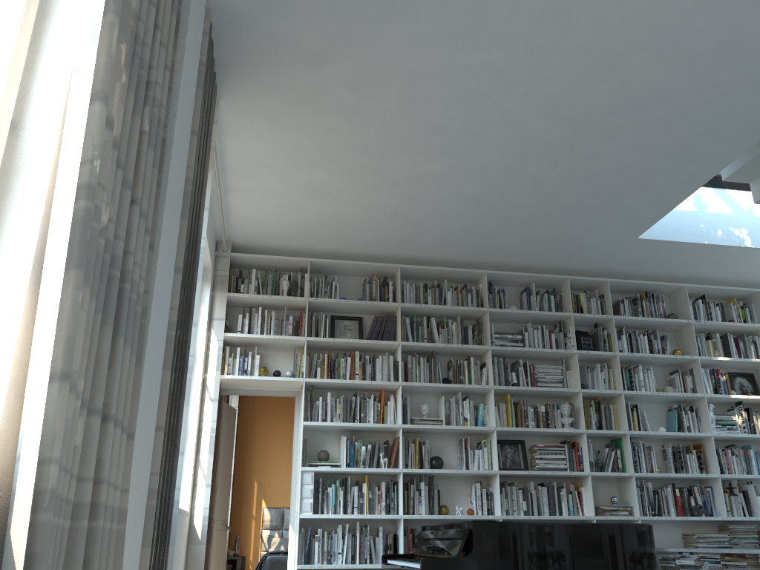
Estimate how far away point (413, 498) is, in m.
5.61
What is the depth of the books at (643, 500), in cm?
594.7
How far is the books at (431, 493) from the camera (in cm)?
564.6
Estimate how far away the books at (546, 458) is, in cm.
594.8
